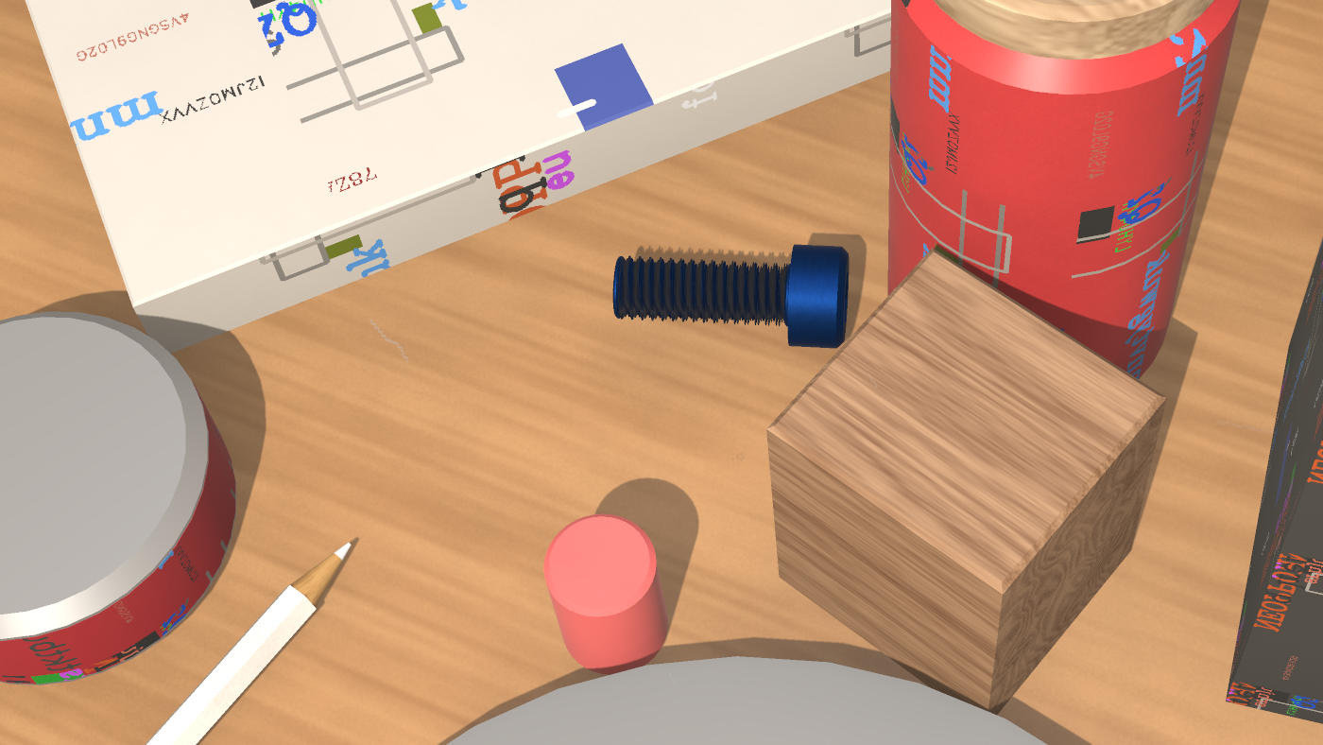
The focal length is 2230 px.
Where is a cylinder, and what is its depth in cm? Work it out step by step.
Pixel: (607, 593)
Opposite edges: (553, 607), (659, 579)
Span in pixels = sqrt((659 - 553)^2 + (607 - 579)^2) = 110 px
Actual span ≈ 2.4 cm
Depth = focal length * actual span / span in pixels = 2230 * 2.4 / 110 = 48.7 cm
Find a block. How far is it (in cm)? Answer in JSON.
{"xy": [960, 481], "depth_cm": 44.3}
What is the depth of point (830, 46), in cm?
56.8
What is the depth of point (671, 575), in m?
0.521
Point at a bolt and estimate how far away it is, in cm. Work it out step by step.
Pixel: (744, 293)
Opposite edges: (613, 287), (847, 297)
Span in pixels = sqrt((847 - 613)^2 + (297 - 287)^2) = 234 px
Actual span ≈ 5.8 cm
Depth = focal length * actual span / span in pixels = 2230 * 5.8 / 234 = 55.3 cm
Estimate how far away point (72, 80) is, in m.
0.576
